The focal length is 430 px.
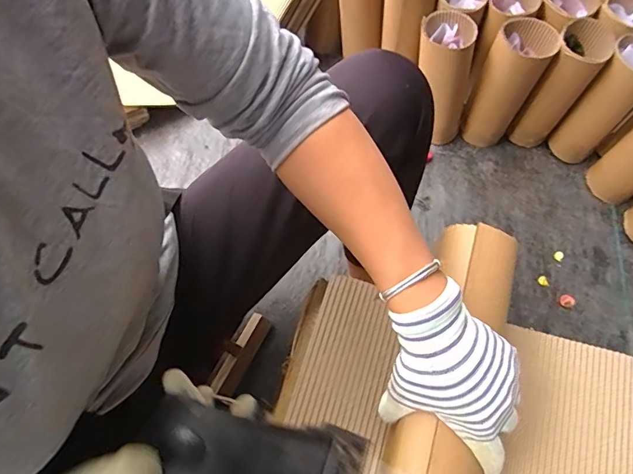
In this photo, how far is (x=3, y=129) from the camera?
0.633 ft

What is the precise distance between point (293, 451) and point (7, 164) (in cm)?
23.1

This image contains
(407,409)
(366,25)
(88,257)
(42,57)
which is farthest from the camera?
(366,25)

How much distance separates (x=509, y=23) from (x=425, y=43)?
0.158m

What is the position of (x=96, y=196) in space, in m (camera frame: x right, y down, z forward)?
(-0.118, -0.022, 0.244)

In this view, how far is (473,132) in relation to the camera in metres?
0.865

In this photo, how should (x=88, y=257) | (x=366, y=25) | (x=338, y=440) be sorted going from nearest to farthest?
(x=88, y=257) < (x=338, y=440) < (x=366, y=25)

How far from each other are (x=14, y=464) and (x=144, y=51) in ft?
0.741

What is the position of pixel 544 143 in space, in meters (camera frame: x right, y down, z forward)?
(0.485, -0.198, 0.881)

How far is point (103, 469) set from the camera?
0.264 metres

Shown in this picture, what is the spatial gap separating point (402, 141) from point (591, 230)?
1.884ft

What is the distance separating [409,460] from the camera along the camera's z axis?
329mm

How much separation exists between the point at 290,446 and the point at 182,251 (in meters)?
0.254

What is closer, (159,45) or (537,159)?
(159,45)

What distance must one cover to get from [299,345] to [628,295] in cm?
63.0

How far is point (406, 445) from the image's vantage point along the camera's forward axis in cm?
33.5

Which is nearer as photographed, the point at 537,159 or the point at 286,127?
the point at 286,127

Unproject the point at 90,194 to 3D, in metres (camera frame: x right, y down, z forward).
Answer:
(-0.119, -0.022, 0.240)

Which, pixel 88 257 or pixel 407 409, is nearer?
pixel 88 257

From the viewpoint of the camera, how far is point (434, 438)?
33.0 cm

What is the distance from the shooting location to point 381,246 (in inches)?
12.32

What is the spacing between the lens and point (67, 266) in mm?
235

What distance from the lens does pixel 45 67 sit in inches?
8.12
